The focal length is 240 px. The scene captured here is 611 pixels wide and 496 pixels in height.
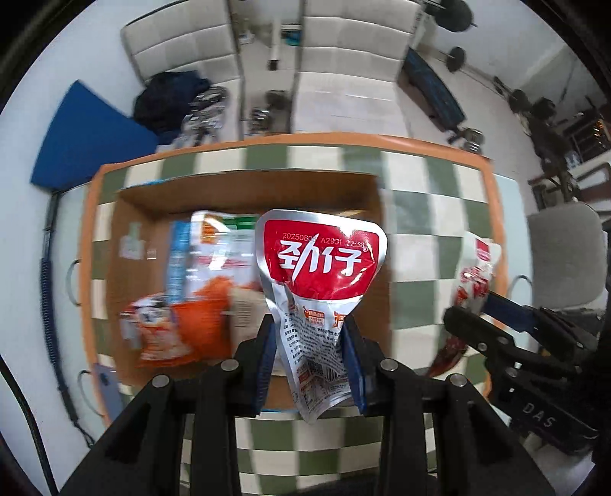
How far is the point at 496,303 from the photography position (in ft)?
0.48

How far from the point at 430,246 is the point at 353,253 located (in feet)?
0.97

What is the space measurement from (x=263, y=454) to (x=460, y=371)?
390mm

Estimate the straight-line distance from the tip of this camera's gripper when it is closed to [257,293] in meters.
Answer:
0.17

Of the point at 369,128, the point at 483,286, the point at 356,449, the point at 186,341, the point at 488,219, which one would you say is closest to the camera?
the point at 483,286

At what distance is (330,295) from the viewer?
0.11 metres

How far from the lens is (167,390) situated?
62 millimetres

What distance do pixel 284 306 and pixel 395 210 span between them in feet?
0.97

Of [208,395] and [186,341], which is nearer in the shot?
[208,395]

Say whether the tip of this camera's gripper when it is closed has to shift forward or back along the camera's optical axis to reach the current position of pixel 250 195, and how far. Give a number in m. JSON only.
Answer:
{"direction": "forward", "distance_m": 0.154}

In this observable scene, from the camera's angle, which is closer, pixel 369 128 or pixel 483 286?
pixel 483 286

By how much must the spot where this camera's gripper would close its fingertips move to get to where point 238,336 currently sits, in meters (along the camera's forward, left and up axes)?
(0.155, 0.090, -0.068)

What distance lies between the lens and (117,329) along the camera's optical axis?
21.6 centimetres

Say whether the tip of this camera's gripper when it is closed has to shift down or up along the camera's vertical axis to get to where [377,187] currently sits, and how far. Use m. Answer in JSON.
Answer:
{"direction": "up", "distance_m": 0.112}

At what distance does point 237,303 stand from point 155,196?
0.18 metres

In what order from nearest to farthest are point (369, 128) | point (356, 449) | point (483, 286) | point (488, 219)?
1. point (483, 286)
2. point (356, 449)
3. point (488, 219)
4. point (369, 128)

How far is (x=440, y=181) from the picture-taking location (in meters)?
0.36

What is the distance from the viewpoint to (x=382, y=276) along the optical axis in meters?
0.24

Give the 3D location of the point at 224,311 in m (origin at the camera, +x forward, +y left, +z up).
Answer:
(0.288, 0.110, -0.070)

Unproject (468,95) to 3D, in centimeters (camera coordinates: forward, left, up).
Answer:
(129.1, -139.8, 141.7)

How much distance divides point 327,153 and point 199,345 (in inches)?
13.53

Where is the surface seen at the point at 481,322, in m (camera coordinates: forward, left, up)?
(0.112, -0.108, -0.040)

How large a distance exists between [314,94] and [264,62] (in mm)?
954

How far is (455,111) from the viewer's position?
3.612ft

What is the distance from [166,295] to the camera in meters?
0.28

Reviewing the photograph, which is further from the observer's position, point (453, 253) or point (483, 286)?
point (453, 253)

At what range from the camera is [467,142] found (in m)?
1.13
